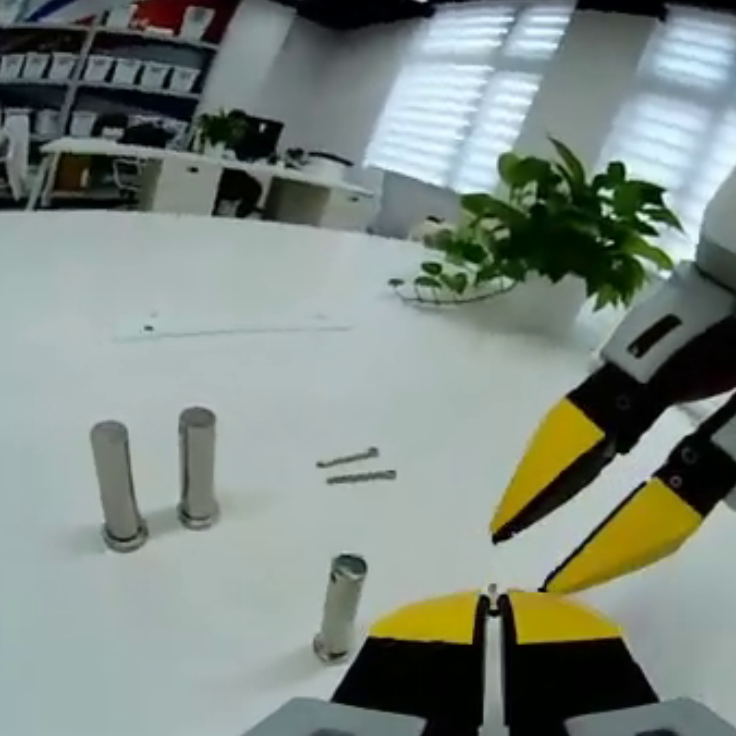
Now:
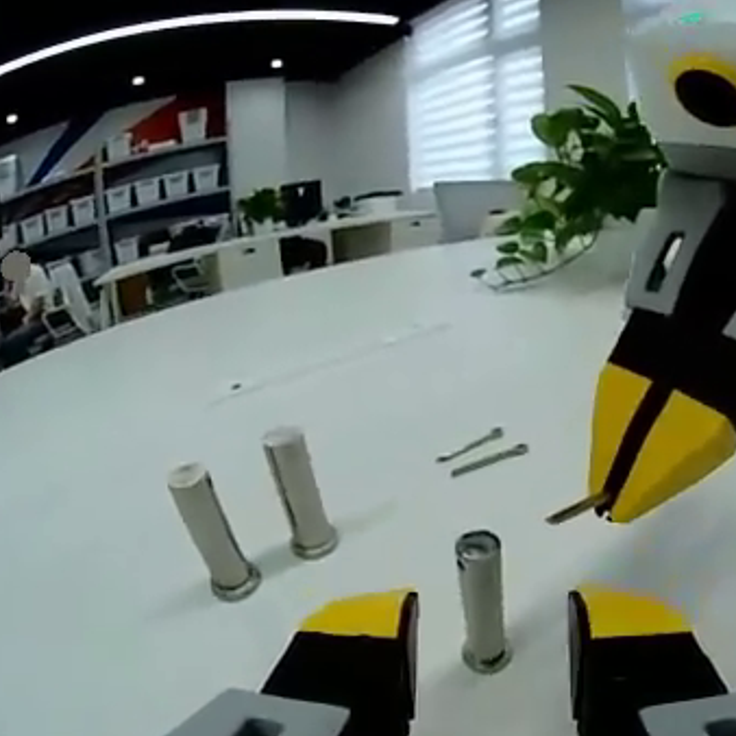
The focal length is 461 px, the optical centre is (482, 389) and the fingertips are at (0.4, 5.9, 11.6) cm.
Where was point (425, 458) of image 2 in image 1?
[307, 459]
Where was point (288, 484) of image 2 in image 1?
[192, 457]
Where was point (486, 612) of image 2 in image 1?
[342, 619]
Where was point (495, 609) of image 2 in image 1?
[348, 618]
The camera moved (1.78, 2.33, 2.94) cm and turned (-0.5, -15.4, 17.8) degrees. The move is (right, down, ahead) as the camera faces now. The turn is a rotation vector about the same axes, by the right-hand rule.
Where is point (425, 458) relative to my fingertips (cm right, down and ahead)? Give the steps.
Same point in image 1: (307, 459)
Lens distortion: too large to triangulate
Estimated depth ≈ 28.7 cm
Right of the camera = (x − centre x) × depth ÷ focal length = (425 − 482) × 28.7 ÷ 461 = -3.5 cm
Down from the camera = (y − centre y) × depth ÷ focal length = (458 − 389) × 28.7 ÷ 461 = 4.3 cm
From the fingertips = (right, down, depth) − fingertips = (-3.5, 4.3, 28.7) − (0.4, 5.9, 11.6) = (-3.9, -1.6, 17.1) cm
Between the fingers? no
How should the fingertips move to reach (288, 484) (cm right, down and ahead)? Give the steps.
Same point in image 1: (192, 457)
Lens distortion: too large to triangulate
Estimated depth ≈ 18.9 cm
Right of the camera ≈ -8.6 cm
Down from the camera ≈ 4.2 cm
From the fingertips = (right, down, depth) − fingertips = (-8.6, 4.2, 18.9) − (0.4, 5.9, 11.6) = (-9.0, -1.7, 7.3) cm
Between the fingers? no
